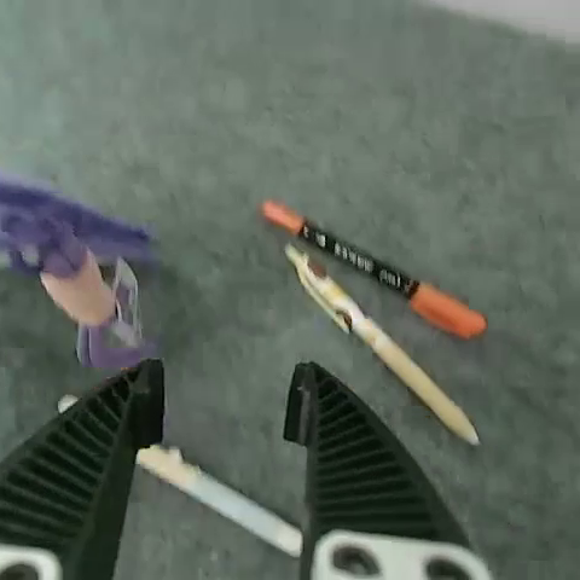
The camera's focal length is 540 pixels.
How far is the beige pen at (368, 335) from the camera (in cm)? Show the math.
Actual span: about 14.4 cm
Edge pixels: (285, 252), (478, 445)
Span in the image = sqrt((478 - 285)^2 + (445 - 252)^2) = 273 px
Distance from the camera = focal length * actual span / span in the image = 540 * 14.4 / 273 = 28.5 cm
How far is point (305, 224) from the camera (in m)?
0.318
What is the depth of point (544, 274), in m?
0.319
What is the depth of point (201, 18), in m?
0.389
